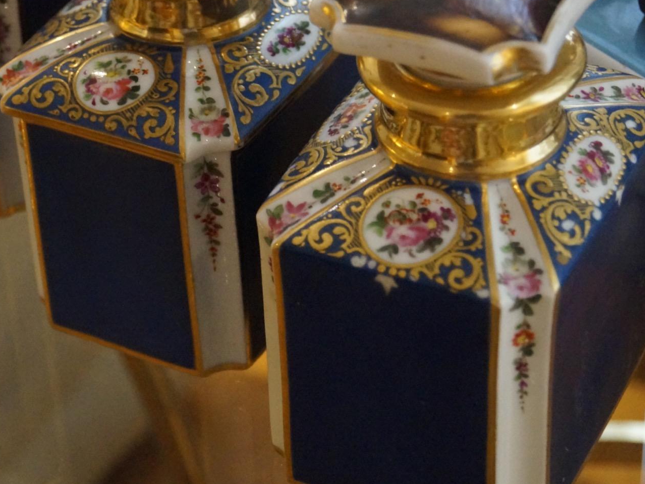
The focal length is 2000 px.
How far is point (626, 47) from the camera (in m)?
0.61
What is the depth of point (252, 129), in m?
0.55
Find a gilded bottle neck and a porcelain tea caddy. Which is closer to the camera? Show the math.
Gilded bottle neck: pixel (472, 118), depth ≈ 50.1 cm
Porcelain tea caddy: pixel (168, 86), depth ≈ 55.3 cm
Comparison: 50.1 < 55.3
Closer to the camera: gilded bottle neck
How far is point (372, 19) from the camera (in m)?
0.48
